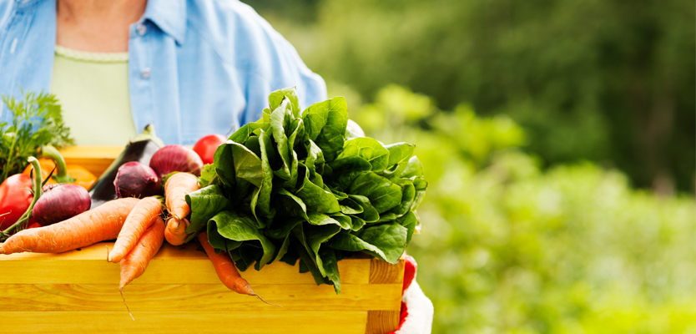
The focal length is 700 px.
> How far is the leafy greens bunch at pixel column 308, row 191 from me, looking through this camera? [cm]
72.0
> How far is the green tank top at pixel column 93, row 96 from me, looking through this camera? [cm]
105.8
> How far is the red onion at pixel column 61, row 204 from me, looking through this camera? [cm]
77.8
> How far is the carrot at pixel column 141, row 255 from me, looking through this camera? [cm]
71.4
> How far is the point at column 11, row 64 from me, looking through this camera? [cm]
104.1
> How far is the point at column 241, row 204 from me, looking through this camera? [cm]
75.7
